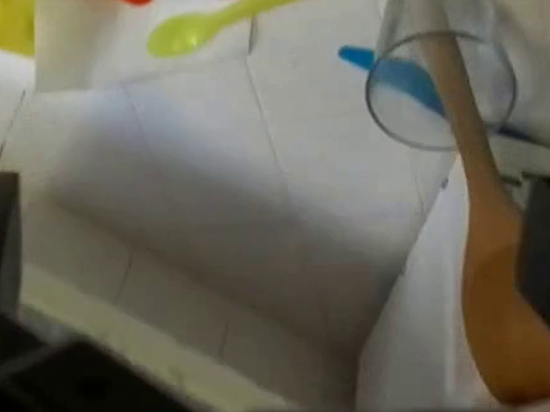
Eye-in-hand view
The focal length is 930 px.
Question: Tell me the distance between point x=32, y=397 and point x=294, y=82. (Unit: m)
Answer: 0.672

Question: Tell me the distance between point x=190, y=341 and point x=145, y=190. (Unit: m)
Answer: 0.141

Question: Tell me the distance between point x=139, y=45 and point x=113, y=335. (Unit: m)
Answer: 0.349

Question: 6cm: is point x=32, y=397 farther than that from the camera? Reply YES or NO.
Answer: YES

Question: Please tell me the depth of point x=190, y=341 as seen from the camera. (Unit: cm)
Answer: 85.4

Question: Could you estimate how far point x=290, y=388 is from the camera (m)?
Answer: 0.876

